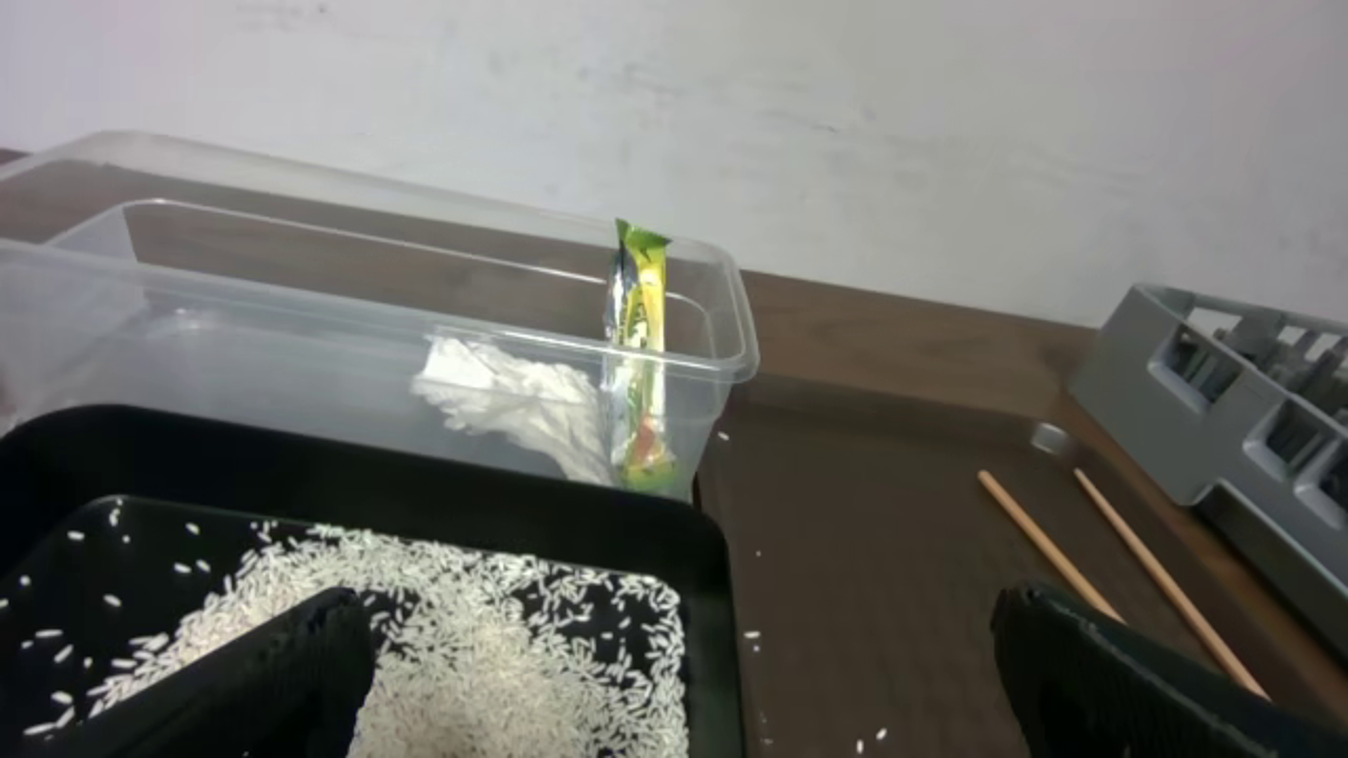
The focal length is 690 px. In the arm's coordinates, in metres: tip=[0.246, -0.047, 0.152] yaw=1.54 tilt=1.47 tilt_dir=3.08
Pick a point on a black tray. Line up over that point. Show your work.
Black tray: at (95, 453)
Going straight down, the gripper lands: below the picture
Error right in the picture ~ -0.199 m
Error up in the picture ~ 0.145 m
Picture right, in the arm's axes = (cos(yaw), sin(yaw)) = (cos(1.54), sin(1.54)) = (0.031, 1.000)
Picture up, in the arm's axes = (-sin(yaw), cos(yaw)) = (-1.000, 0.031)
Move = error right * picture right + error up * picture up = -0.199 * (0.031, 1.000) + 0.145 * (-1.000, 0.031) = (-0.151, -0.195) m
Target = tip + move = (0.246, -0.047) + (-0.151, -0.195) = (0.095, -0.242) m
Distance to move = sqrt((-0.151)**2 + (-0.195)**2) = 0.247 m
Already lined up (within 0.02 m)? 0.247 >= 0.02, so no
